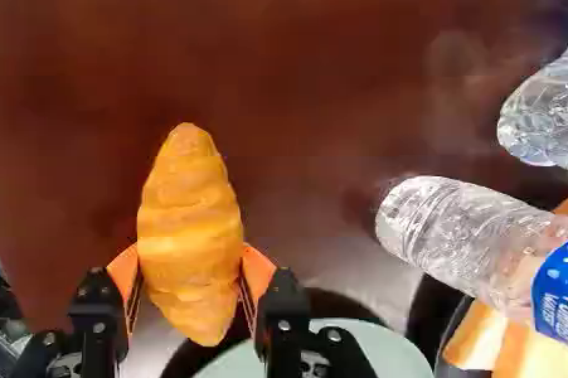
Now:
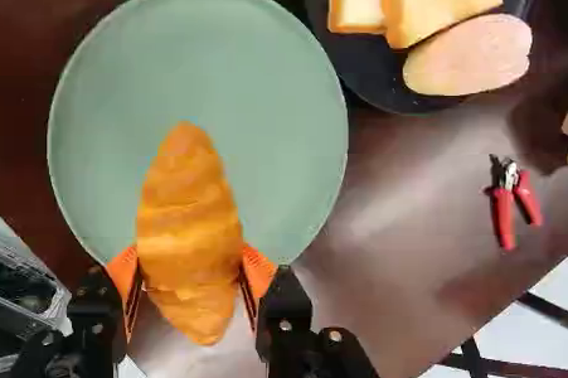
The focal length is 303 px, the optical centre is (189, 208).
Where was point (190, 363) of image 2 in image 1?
out of view
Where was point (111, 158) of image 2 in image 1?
out of view
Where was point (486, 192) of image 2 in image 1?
out of view
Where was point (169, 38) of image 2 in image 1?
hidden
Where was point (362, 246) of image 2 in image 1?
out of view
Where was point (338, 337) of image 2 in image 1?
on the gripper
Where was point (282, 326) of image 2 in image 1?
on the gripper
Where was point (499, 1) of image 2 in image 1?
out of view
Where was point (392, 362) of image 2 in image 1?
out of view
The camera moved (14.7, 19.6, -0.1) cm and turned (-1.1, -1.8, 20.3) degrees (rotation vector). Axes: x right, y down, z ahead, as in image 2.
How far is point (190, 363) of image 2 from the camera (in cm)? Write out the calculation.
In image 1: out of view, so can't triangulate
Estimated depth: about 32.3 cm
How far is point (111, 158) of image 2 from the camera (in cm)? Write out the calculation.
In image 1: out of view, so can't triangulate
Estimated depth: about 25.2 cm
